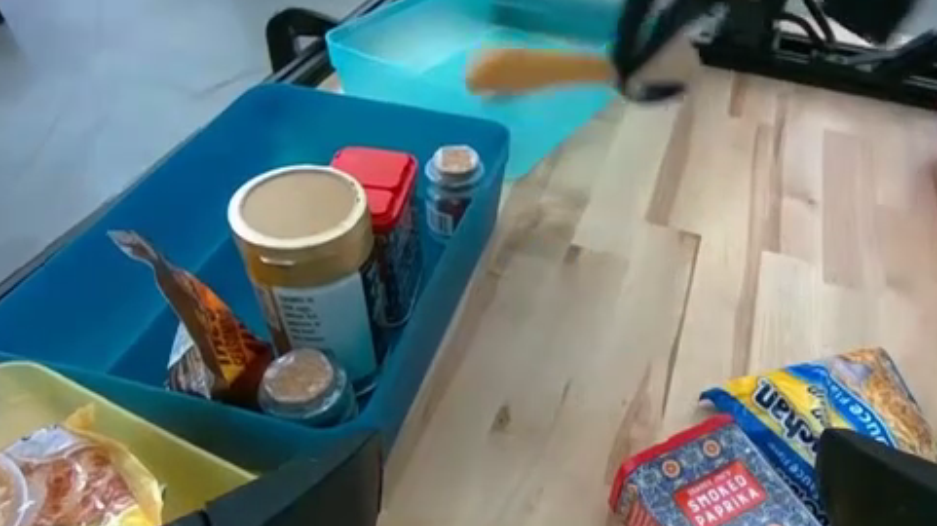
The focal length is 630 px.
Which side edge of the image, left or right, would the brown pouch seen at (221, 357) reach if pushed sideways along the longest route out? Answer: right
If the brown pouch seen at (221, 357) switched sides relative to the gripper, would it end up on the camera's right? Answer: yes
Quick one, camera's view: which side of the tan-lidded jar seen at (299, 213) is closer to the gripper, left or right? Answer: right
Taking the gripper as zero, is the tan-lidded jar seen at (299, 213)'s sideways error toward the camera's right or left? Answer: left
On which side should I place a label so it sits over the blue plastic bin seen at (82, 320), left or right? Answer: left
